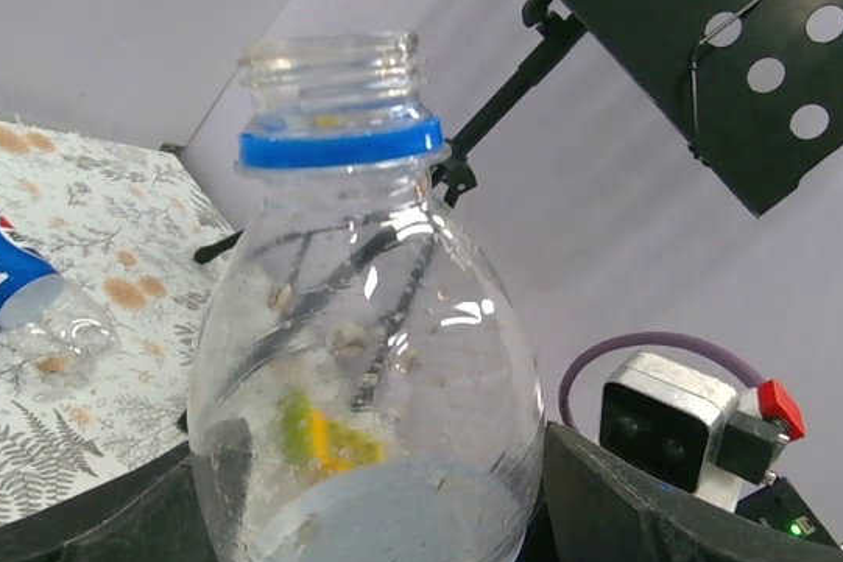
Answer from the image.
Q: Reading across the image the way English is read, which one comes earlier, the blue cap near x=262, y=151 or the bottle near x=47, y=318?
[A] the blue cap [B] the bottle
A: B
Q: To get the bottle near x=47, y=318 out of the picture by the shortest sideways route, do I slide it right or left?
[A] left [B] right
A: A
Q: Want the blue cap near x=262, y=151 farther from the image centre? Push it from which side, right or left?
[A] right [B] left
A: A
